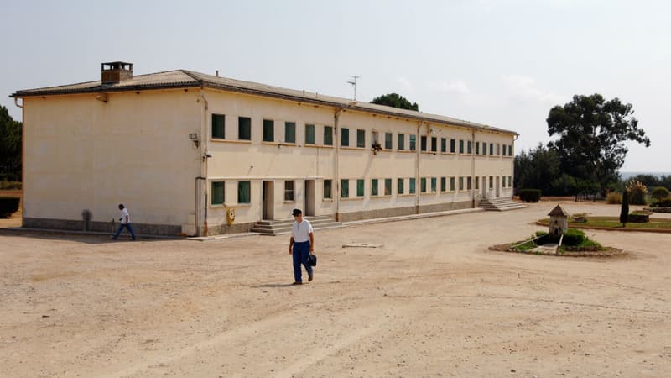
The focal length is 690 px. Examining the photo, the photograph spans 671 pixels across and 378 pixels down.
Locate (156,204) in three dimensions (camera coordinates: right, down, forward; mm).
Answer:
(-7277, 631, 28031)

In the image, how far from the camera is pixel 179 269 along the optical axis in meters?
18.6

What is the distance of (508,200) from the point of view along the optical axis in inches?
2357

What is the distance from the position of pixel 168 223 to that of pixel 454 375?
67.6 ft

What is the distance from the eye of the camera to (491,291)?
1534cm

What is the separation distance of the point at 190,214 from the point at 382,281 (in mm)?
12431

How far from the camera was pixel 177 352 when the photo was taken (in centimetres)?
1004

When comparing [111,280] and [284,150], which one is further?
[284,150]

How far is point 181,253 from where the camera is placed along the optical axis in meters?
22.4

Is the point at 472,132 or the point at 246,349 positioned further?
the point at 472,132

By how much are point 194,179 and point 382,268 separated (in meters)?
10.6

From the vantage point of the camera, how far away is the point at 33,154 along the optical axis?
103ft

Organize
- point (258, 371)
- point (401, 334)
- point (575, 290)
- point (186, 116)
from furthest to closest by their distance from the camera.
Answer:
point (186, 116)
point (575, 290)
point (401, 334)
point (258, 371)

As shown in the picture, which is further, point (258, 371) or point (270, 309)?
point (270, 309)

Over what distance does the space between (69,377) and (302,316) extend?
15.5ft

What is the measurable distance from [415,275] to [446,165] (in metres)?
32.3

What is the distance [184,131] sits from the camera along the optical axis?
2747cm

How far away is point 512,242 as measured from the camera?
27.5 m

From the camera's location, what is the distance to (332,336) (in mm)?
11055

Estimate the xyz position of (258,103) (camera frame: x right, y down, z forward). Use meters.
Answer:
(-3.37, -3.74, 30.33)

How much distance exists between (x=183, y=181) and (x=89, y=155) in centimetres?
532

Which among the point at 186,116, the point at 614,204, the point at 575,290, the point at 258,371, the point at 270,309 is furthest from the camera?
the point at 614,204

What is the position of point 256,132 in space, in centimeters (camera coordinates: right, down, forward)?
(-347, -248, 3017)
